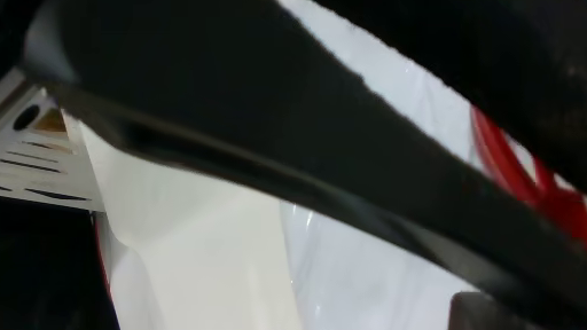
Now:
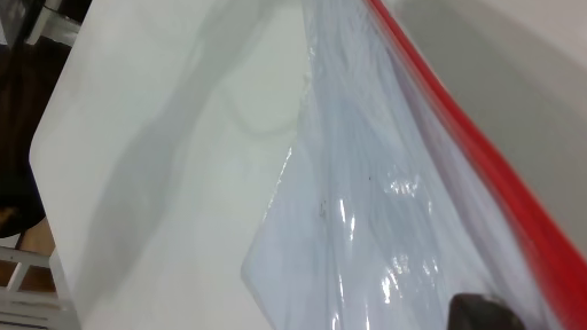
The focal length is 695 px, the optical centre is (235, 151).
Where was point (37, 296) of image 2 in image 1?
[47, 137]
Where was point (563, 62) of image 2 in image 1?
out of view
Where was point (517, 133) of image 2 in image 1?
out of view
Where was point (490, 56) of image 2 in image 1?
out of view
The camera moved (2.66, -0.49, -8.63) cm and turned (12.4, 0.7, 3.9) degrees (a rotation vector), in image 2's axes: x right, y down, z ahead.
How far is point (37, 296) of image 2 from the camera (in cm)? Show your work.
In image 1: (47, 137)
Lens distortion: small
Corrected for the turn = (47, 137) rotated by (-12.4, -0.7, -3.9) degrees = (38, 303)
Parallax in y = 303 - 296 = 7 px, too small to triangulate
Depth ≈ 122.2 cm
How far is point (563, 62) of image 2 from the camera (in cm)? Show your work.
In image 1: out of view, so can't triangulate
Depth ≈ 28.7 cm
